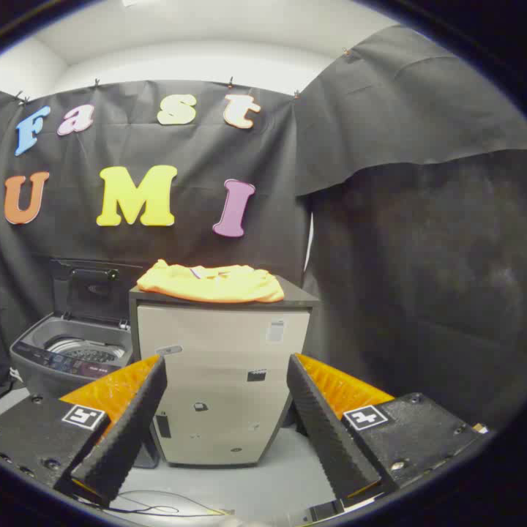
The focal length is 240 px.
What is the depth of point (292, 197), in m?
1.018
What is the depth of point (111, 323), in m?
0.705
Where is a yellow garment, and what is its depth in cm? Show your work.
Location: (233, 284)
Endpoints: (141, 278), (281, 287)
Size in the image = sqrt((281 - 141)**2 + (287 - 278)**2) = 140 px
Actual size ~ 28.8 cm
Distance from the camera = focal length * actual size / size in the image = 240 * 28.8 / 140 = 49.4 cm
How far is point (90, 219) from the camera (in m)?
0.913
